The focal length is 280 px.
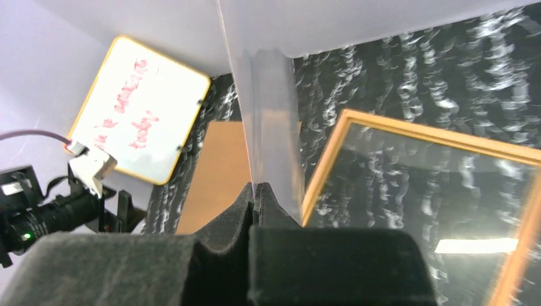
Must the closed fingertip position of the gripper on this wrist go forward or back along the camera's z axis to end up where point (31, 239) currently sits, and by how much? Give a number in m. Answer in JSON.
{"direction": "forward", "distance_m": 0.238}

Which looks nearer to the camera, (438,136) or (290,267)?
(290,267)

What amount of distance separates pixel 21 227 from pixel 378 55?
692 mm

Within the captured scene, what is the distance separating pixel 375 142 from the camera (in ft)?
1.746

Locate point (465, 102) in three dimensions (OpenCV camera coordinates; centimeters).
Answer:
(33.4, -9.1, 47.1)

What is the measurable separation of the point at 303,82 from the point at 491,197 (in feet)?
1.437

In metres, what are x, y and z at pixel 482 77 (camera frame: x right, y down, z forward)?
(0.363, -0.135, 0.469)

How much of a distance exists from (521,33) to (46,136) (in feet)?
3.304

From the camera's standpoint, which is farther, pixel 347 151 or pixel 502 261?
pixel 347 151

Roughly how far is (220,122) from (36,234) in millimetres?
481

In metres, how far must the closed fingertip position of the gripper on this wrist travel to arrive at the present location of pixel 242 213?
0.052

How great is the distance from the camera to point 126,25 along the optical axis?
716 mm

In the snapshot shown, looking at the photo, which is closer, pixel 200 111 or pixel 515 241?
pixel 515 241

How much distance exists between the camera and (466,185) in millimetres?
434

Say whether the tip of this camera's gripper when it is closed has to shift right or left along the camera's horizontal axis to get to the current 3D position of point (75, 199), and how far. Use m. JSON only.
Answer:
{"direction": "left", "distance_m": 0.313}

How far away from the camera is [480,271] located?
0.393m

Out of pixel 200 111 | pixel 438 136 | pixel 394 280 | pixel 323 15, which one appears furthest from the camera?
pixel 200 111

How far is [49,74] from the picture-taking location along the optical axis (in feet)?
2.258

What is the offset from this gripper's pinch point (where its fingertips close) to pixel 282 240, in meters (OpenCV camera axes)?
(0.009, -0.007, -0.116)

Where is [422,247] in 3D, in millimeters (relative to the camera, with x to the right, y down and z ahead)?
(242, 147, 440)

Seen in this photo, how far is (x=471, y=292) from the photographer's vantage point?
391mm

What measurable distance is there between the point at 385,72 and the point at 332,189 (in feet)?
0.874

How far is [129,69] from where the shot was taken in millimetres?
756

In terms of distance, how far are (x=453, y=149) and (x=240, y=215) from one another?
0.484 metres

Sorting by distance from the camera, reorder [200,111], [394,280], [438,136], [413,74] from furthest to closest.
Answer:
1. [200,111]
2. [413,74]
3. [438,136]
4. [394,280]

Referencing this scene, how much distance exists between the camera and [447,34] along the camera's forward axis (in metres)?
0.525

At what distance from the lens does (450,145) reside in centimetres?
46.4
